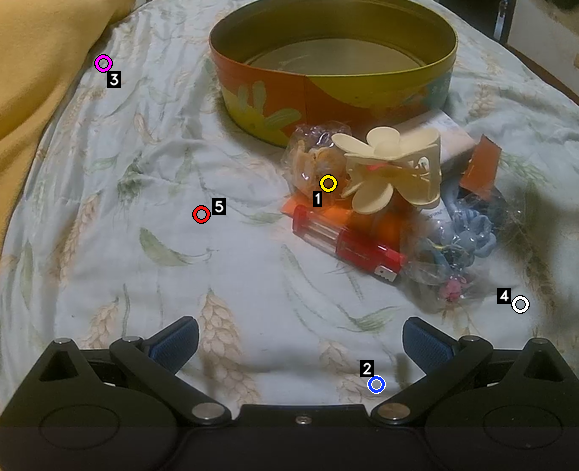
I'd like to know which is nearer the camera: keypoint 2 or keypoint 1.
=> Keypoint 2
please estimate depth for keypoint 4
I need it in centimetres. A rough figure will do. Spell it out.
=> Seventeen centimetres
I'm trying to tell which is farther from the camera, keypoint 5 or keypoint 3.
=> Keypoint 3
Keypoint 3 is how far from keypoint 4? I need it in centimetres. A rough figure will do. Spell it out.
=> Sixty-eight centimetres
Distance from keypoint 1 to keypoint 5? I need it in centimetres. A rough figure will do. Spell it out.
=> Ten centimetres
